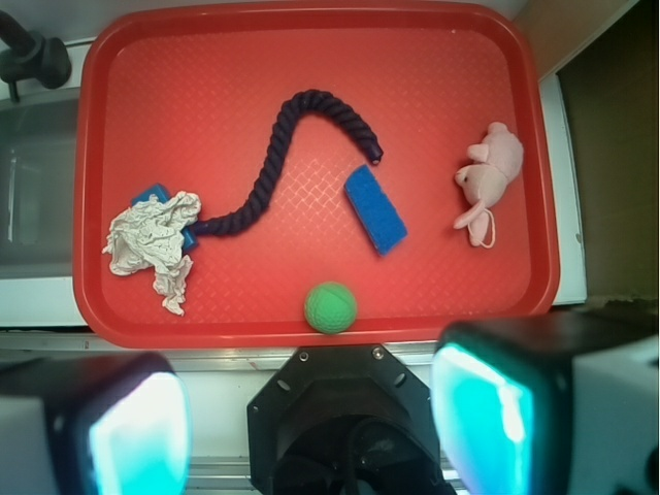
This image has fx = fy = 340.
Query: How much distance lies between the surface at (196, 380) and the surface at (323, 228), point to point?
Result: 166 mm.
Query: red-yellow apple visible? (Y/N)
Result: N.
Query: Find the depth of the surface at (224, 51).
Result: 300 mm.
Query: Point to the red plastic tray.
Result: (310, 62)
